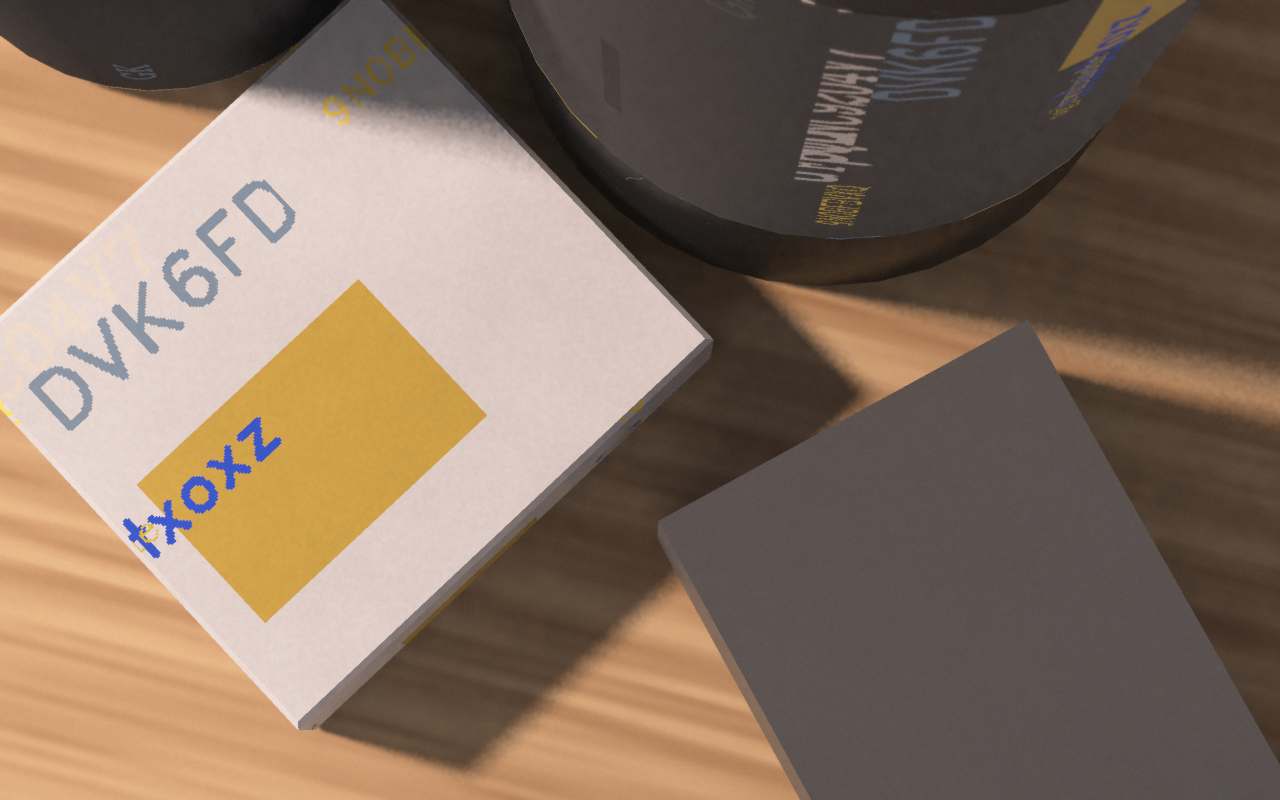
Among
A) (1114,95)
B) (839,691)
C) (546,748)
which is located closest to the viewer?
(1114,95)

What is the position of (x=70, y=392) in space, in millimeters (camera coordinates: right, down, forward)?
(-74, -1, 379)

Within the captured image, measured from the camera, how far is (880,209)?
342mm

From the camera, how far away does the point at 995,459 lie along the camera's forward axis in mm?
362

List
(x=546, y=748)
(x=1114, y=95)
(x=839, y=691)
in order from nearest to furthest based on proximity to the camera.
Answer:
1. (x=1114, y=95)
2. (x=839, y=691)
3. (x=546, y=748)

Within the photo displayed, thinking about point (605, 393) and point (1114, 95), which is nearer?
point (1114, 95)

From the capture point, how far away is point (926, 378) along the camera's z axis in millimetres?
363

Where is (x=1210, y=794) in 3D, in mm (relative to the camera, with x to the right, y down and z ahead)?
(70, 48, 358)

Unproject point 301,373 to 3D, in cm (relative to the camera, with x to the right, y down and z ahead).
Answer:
(-4.4, -0.3, 38.0)

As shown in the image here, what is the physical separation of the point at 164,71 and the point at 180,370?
4.1 cm

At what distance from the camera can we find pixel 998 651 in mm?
360

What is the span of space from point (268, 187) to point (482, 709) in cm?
7.6

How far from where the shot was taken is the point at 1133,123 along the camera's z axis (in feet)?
1.328

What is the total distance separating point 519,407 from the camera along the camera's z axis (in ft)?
1.244

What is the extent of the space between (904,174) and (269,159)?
100 millimetres

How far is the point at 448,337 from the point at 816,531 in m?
0.056

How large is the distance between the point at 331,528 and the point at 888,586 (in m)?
0.073

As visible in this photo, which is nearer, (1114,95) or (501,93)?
(1114,95)

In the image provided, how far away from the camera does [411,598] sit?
37.6 centimetres

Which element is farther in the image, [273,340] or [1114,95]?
[273,340]

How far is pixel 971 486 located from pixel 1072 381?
0.148 feet

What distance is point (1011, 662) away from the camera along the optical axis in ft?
1.180

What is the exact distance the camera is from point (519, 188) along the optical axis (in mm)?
382
